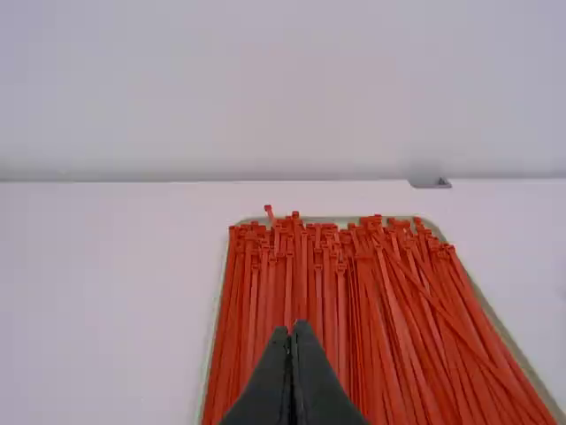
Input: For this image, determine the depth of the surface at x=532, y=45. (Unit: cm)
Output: 49.9
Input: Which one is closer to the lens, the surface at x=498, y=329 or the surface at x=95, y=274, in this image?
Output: surface at x=498, y=329
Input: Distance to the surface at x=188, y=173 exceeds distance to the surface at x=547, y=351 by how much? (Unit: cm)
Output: 27.5
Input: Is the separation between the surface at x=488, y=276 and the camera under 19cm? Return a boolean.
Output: false
